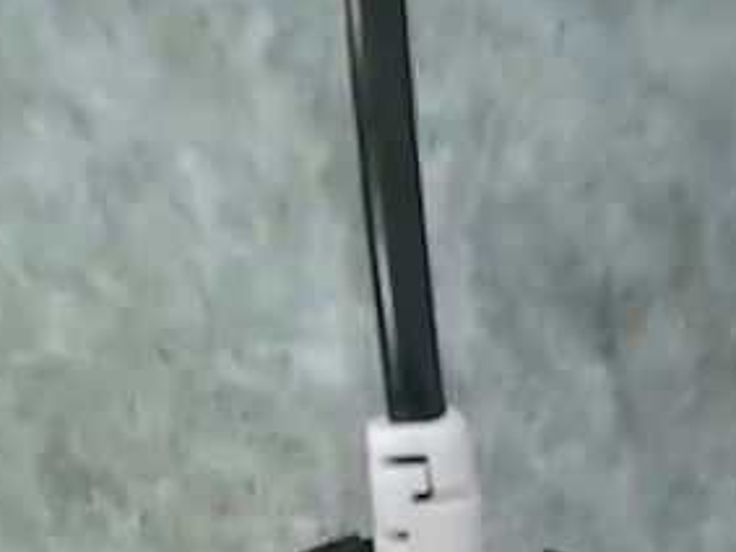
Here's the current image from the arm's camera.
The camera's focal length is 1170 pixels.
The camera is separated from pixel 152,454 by 18.3 centimeters.
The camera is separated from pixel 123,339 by 18.4 centimeters.
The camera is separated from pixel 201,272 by 18.3 centimeters.
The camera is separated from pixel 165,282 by 18.4 centimeters.
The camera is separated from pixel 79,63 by 18.6 centimeters.
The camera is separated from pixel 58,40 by 18.7 centimeters.
